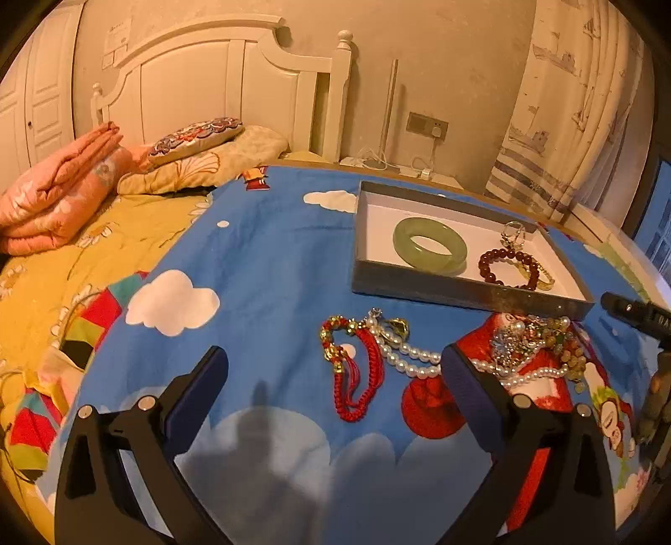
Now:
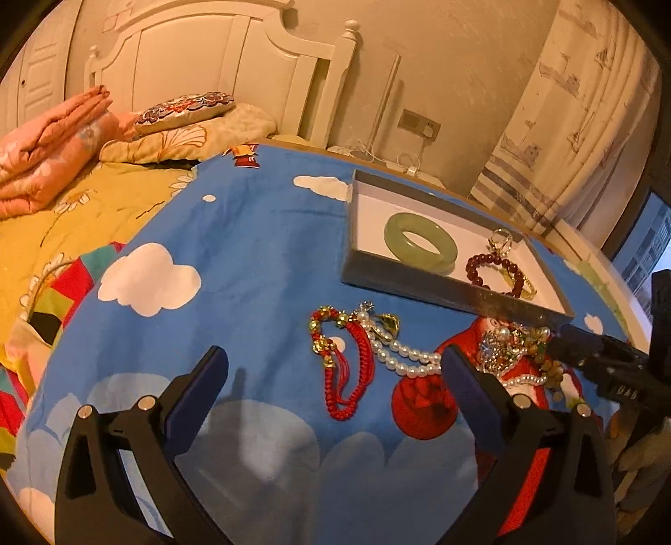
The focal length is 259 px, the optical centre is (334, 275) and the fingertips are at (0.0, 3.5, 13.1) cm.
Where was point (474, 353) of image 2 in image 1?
[488, 350]
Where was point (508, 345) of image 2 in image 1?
[523, 339]
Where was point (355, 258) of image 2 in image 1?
[362, 268]
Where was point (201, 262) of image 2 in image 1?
[218, 284]
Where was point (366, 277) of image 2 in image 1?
[376, 285]
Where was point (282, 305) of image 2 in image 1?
[296, 318]
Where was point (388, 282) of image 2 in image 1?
[398, 288]
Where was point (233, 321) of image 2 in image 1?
[250, 336]
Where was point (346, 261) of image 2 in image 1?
[354, 271]
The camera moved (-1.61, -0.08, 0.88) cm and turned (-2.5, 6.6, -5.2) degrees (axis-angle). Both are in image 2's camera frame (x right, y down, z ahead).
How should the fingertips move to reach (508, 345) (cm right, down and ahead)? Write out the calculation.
In image 1: (523, 339)
Lens distortion: too large to triangulate
Estimated depth ≈ 17.6 cm
Right of the camera ≈ 14.6 cm
Down from the camera ≈ 5.9 cm
From the fingertips = (right, down, depth) - fingertips = (14.6, 5.9, 17.6) - (0.0, 3.5, 13.1) = (14.6, 2.4, 4.5) cm
Between the fingers? no
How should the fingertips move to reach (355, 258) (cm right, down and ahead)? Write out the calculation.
In image 1: (362, 268)
Lens distortion: small
Corrected for the turn = (362, 268) rotated by (2.5, -6.6, 5.2) degrees = (333, 258)
Shift in x = 333 - 355 = -22 px
Pixels from centre = 333 - 334 = -1 px
Depth = (focal length · move right - pixels from centre · move ahead) / shift = (259 · (-1.61) - (-1) · 0.88) / (-22) = (-416.99 - (-0.88)) / (-22) = -416.11 / (-22) = 18.9 cm
Right of the camera = (x - centre x) · depth / focal length = (355 - 334) · 18.9 / 259 = 1.5 cm
Down from the camera = (y - centre y) · depth / focal length = (258 - 275) · 18.9 / 259 = -1.2 cm
From the fingertips = (right, down, depth) - fingertips = (1.5, -1.2, 18.9) - (0.0, 3.5, 13.1) = (1.5, -4.7, 5.8) cm
Between the fingers? no
